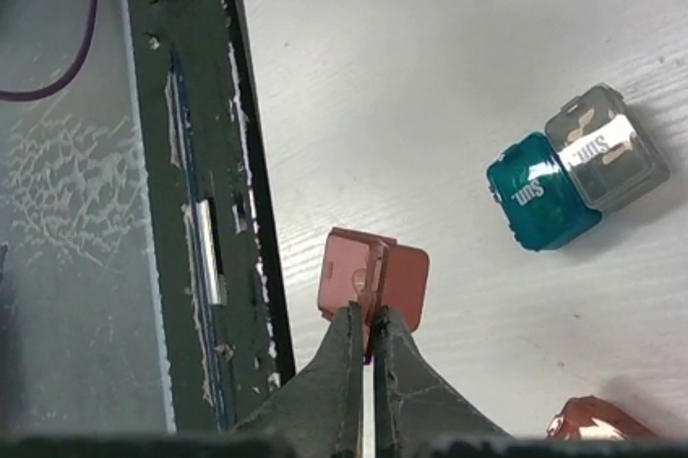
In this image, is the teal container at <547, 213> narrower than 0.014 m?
no

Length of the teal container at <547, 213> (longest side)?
The estimate for the length of the teal container at <547, 213> is 0.043 m.

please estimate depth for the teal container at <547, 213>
The distance from the camera to the teal container at <547, 213> comes out to 0.233 m.

